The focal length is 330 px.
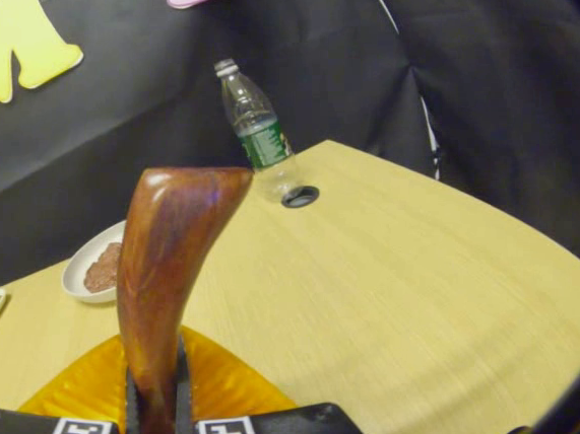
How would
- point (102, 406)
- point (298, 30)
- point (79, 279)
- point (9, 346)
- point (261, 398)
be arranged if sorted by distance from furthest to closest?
point (298, 30)
point (79, 279)
point (9, 346)
point (261, 398)
point (102, 406)

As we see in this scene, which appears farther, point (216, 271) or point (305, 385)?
point (216, 271)

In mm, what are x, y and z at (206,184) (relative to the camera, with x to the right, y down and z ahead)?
(-20, -9, 75)

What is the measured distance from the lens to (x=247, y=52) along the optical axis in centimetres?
59.1

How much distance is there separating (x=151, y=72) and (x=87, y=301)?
485 mm

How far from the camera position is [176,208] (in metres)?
0.072

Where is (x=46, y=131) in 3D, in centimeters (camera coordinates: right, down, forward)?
(-46.0, -19.7, 48.2)

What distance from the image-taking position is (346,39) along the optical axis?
0.662 meters

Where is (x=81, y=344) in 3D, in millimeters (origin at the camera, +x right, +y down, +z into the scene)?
(-222, 176, 293)

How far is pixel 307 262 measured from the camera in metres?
0.348

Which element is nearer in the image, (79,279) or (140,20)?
(79,279)

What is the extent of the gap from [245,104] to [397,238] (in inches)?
10.59

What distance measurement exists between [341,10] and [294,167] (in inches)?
20.05

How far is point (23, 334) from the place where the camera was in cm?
31.9

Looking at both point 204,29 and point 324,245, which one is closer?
point 324,245

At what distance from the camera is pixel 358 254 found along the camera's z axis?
335 millimetres

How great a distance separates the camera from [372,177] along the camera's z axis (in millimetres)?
459

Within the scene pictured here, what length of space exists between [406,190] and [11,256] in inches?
30.47

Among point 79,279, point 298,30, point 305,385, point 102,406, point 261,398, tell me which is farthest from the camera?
point 298,30

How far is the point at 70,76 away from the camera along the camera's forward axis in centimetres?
46.9

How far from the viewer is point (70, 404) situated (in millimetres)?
67

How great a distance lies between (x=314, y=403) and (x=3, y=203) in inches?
27.26

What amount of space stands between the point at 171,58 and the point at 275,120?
0.295m
